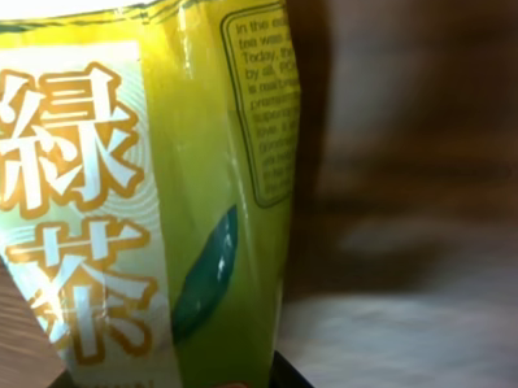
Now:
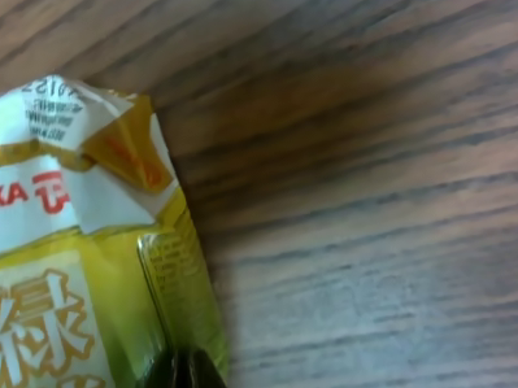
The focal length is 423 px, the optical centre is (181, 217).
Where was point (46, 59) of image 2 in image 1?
out of view
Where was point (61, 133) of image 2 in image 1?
out of view
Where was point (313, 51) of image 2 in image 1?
out of view
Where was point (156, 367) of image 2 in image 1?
on the gripper
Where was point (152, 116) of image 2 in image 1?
out of view
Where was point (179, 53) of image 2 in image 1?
out of view
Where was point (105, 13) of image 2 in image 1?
out of view
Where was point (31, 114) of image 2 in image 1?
out of view
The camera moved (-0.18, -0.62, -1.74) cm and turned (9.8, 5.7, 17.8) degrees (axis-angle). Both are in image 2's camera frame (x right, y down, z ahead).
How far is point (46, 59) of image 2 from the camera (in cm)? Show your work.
Same point in image 1: out of view, so can't triangulate
Depth by eye ≈ 10.7 cm
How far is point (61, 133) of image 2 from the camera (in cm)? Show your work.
Same point in image 1: out of view, so can't triangulate
Depth by eye ≈ 8.4 cm
